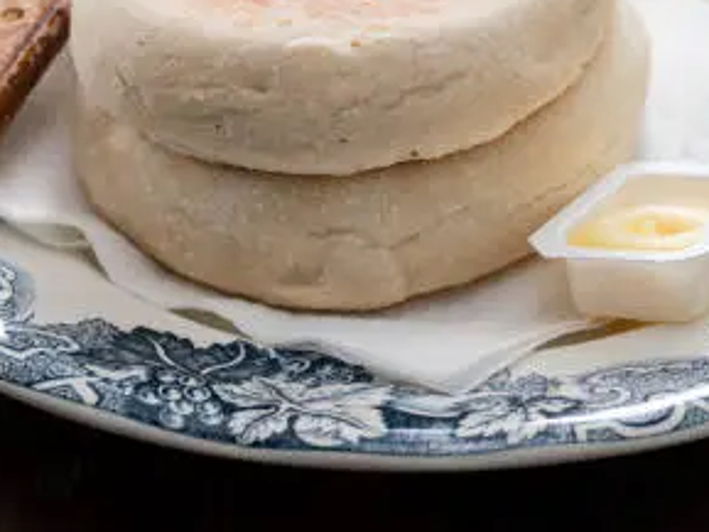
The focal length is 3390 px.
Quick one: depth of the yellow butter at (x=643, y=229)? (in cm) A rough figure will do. 62
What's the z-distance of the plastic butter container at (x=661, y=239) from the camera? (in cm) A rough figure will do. 61
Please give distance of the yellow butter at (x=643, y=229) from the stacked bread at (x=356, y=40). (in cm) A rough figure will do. 6
